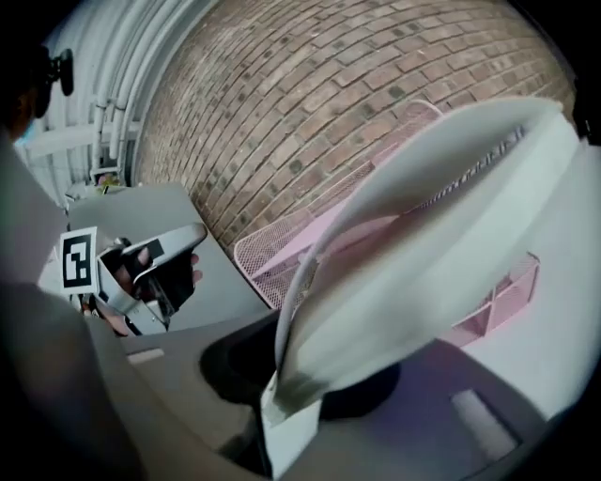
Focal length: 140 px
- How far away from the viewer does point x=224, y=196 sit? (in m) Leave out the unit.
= 0.539
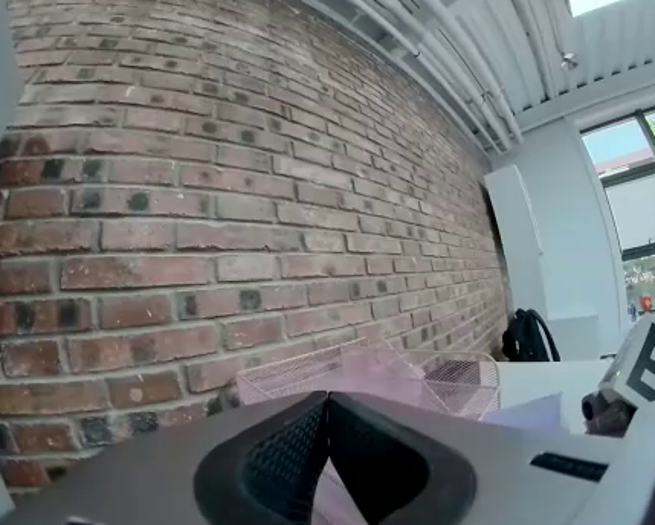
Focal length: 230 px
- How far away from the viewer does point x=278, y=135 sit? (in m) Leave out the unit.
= 0.519
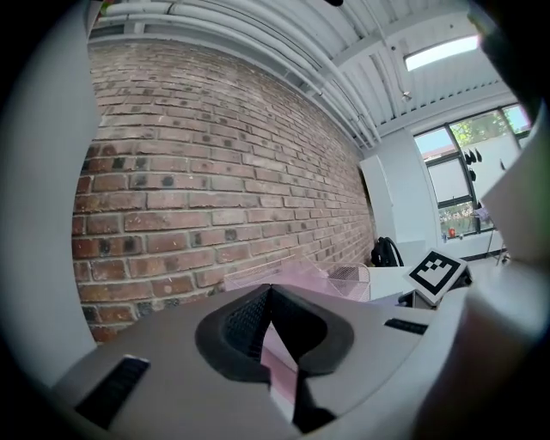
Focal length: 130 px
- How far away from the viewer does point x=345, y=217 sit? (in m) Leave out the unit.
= 0.984
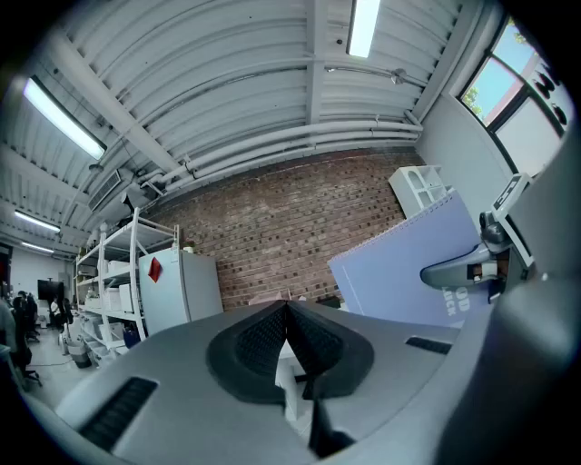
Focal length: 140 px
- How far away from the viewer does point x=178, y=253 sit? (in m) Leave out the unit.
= 0.824
